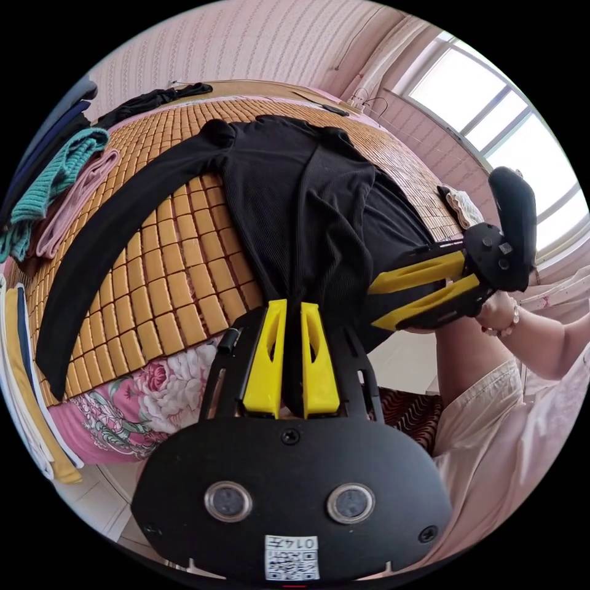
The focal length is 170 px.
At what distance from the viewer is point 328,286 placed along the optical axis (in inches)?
9.77

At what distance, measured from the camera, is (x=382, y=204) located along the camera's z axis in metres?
0.39

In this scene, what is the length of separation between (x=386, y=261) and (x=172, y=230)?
38.4 centimetres

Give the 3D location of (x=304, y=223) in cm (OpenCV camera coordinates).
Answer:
(1.3, -12.8, 27.3)

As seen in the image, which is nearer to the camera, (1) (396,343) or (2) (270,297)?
(2) (270,297)

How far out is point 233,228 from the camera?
250mm

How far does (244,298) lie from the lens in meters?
0.23

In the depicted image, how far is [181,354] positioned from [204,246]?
0.15 m

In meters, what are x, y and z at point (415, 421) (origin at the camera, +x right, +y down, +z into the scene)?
(0.313, 0.319, 0.325)

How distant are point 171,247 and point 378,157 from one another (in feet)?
2.83

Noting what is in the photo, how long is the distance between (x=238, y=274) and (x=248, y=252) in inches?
1.35

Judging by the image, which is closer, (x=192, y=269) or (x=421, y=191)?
(x=192, y=269)

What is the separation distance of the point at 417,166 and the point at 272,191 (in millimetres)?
1207

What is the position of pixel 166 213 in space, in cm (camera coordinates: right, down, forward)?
(-21.5, -14.3, 21.6)

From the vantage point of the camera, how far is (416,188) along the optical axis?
0.57 m

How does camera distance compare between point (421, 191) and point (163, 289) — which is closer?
point (163, 289)

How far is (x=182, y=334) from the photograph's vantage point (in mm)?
183

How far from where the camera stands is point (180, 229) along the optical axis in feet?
0.72

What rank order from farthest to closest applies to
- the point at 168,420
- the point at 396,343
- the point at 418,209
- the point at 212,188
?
the point at 396,343 > the point at 418,209 > the point at 212,188 > the point at 168,420

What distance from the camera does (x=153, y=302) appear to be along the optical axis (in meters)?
0.18

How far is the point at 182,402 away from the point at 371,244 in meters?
0.40

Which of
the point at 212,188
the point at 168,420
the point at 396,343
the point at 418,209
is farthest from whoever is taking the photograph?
the point at 396,343

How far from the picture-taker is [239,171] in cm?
26.6
